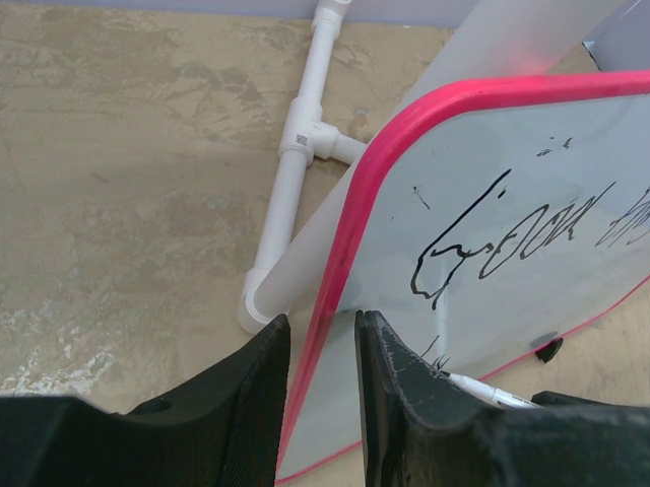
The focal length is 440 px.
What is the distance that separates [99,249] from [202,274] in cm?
7.8

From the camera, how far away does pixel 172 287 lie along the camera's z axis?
0.35m

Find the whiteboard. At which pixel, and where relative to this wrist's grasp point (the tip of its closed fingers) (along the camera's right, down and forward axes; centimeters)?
(545, 294), offset (13.4, 0.6, 11.0)

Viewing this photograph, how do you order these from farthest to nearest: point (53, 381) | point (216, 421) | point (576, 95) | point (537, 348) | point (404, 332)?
1. point (537, 348)
2. point (53, 381)
3. point (404, 332)
4. point (576, 95)
5. point (216, 421)

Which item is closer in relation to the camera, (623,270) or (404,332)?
(404,332)

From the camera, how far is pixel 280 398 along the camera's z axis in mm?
111

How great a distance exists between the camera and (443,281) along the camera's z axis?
0.547 feet

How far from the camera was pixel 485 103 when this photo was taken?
98mm

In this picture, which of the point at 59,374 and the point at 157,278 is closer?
the point at 59,374

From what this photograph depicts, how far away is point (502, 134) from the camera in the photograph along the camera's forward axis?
4.33 inches

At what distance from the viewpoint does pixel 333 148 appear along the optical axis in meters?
0.44

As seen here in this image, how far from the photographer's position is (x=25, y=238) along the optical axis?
0.33 metres

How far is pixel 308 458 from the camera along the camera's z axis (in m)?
0.28

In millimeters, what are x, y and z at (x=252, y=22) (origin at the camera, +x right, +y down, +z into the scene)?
(-81, -249, 498)

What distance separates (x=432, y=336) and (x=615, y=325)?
1.393 feet

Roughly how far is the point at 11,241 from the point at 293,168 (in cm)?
22.1

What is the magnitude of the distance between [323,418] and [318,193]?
249mm

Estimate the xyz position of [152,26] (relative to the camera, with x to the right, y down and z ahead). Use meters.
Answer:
(-0.173, -0.218, 0.449)
